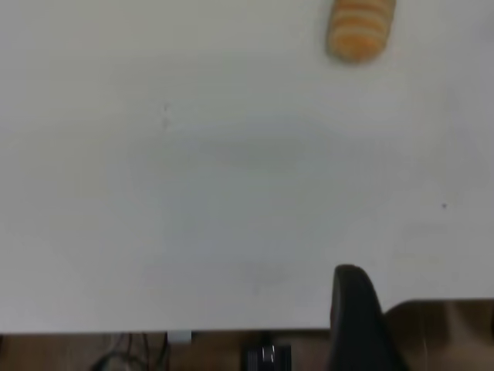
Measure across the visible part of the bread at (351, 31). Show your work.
Physical span ~ 6.2 cm
Opposite edges: (329, 31), (389, 31)
Span in pixels = 389 - 329 = 60 px
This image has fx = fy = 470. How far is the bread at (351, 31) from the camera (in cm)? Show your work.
Depth = focal length * physical span / span in pixels = 470 * 6.2 / 60 = 48.6 cm
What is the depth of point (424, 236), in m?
0.46
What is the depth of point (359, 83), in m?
0.51
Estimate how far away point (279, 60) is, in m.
0.52
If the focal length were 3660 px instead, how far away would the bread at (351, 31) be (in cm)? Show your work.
Depth = focal length * physical span / span in pixels = 3660 * 6.2 / 60 = 378.2 cm
